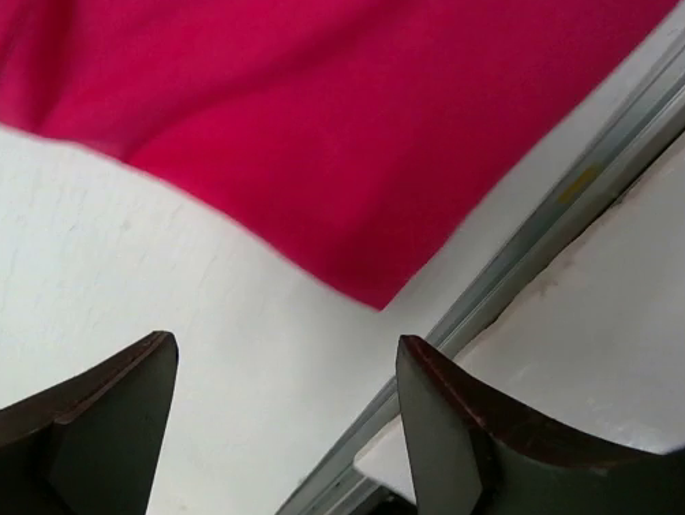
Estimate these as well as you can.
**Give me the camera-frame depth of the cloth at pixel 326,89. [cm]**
roughly 17.5 centimetres

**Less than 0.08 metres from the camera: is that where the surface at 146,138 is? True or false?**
false

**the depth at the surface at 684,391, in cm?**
roughly 21.4 centimetres

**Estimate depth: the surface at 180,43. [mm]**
roughly 164 millimetres

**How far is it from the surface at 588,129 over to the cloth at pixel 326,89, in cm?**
roughly 8.5 centimetres

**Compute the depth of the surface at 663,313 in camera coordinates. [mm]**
roughly 200 millimetres

